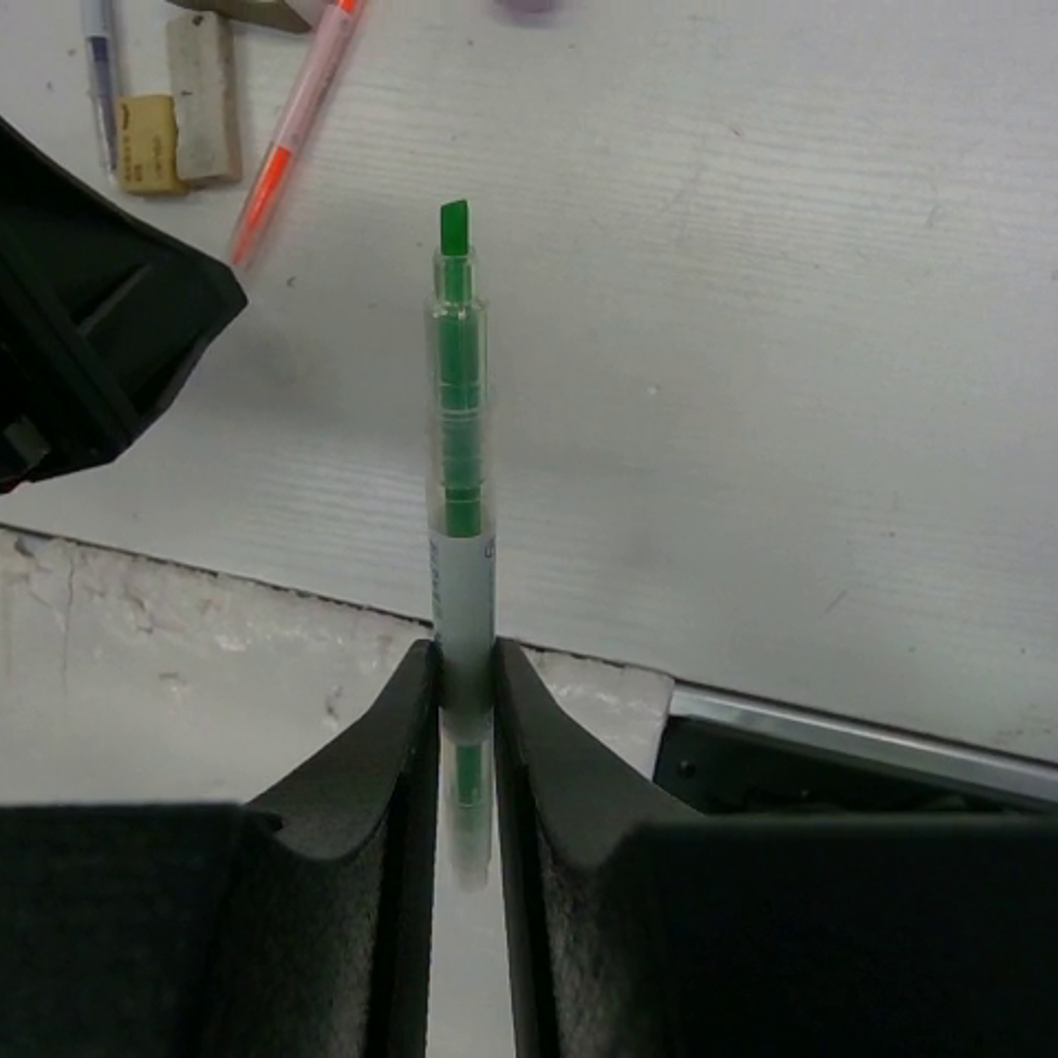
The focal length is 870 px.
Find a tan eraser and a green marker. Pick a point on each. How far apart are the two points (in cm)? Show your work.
Tan eraser: at (146, 115), depth ≈ 30.5 cm
Green marker: at (461, 508), depth ≈ 12.6 cm
Gap in the image plane ≈ 18.6 cm
Depth gap = 30.5 - 12.6 = 17.9 cm
Distance = sqrt(gap in the image plane^2 + depth gap^2) = sqrt(18.6^2 + 17.9^2) = 25.8 cm
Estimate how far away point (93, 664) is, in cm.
36.0
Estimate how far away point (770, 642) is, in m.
0.29
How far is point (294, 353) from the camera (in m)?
0.32
